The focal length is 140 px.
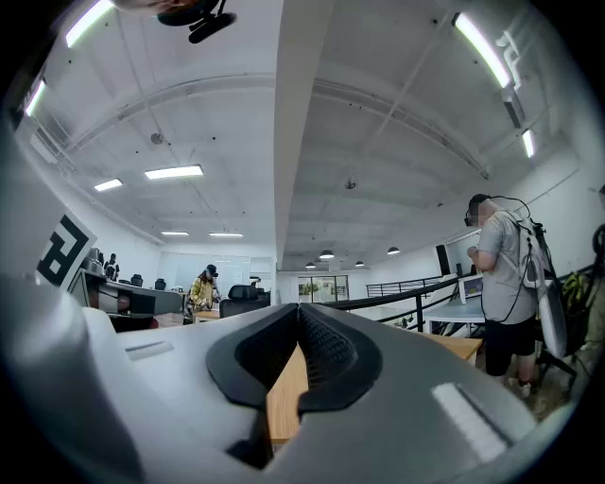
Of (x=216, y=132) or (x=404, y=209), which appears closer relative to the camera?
(x=216, y=132)

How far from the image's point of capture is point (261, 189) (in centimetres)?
377.8

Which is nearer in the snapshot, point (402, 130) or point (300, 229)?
point (402, 130)

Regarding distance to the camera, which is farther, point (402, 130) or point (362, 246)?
point (362, 246)

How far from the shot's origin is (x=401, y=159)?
8.588 ft

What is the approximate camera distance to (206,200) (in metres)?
4.062

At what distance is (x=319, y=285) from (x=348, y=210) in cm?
404.4

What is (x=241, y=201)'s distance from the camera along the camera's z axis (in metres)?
4.274

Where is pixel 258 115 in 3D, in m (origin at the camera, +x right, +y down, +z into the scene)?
(-0.722, -2.037, 1.904)

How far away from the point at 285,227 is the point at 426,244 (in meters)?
5.603

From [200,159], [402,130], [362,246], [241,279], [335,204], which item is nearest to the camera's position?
[402,130]

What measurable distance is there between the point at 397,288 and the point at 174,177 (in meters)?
9.277

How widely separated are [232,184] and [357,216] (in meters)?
4.325

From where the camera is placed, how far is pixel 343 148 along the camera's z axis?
2542 mm

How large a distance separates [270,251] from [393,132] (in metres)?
5.597

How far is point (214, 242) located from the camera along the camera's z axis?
5.659 meters

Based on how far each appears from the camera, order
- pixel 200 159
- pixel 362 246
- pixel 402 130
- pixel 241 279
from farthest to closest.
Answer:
pixel 362 246, pixel 241 279, pixel 200 159, pixel 402 130

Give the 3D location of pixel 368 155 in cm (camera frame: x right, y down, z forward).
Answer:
(141.5, -175.3, 264.4)

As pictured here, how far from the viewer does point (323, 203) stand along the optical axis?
4336 millimetres

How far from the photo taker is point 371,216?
5010mm

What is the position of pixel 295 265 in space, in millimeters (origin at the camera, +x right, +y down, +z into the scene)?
(-332, 1422, 7278)

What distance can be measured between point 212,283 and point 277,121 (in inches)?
99.48

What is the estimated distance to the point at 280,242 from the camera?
334.6 centimetres
